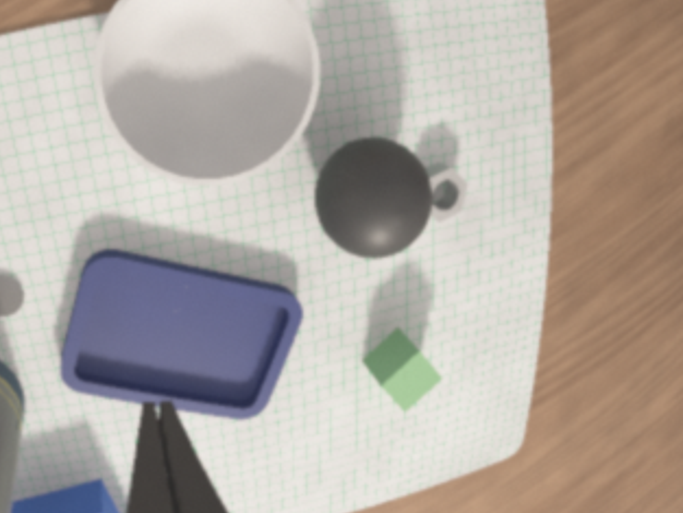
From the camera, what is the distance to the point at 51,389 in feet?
0.982

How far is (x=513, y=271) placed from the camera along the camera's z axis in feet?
1.265

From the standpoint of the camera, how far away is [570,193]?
0.386 meters

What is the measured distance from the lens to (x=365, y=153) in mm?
273

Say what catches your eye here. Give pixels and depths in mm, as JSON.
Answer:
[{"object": "coin", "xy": [1, 295], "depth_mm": 269}, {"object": "tray", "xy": [177, 335], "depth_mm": 311}, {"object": "bowl", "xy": [206, 73], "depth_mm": 268}, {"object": "ball", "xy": [374, 197], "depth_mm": 267}]

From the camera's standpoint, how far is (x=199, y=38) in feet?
0.857

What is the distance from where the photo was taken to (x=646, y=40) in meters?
0.374

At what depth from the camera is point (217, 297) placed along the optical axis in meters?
0.311

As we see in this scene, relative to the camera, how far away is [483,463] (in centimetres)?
44.6
